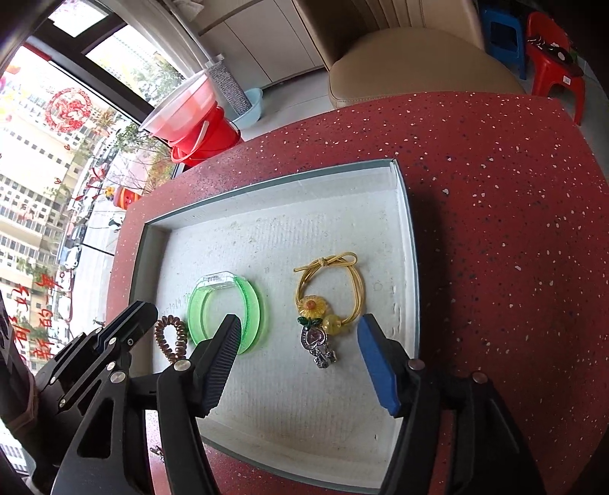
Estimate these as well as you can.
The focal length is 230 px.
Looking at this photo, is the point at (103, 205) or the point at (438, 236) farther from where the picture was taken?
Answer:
the point at (103, 205)
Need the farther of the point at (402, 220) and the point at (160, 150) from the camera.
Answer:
the point at (160, 150)
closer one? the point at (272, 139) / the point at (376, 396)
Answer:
the point at (376, 396)
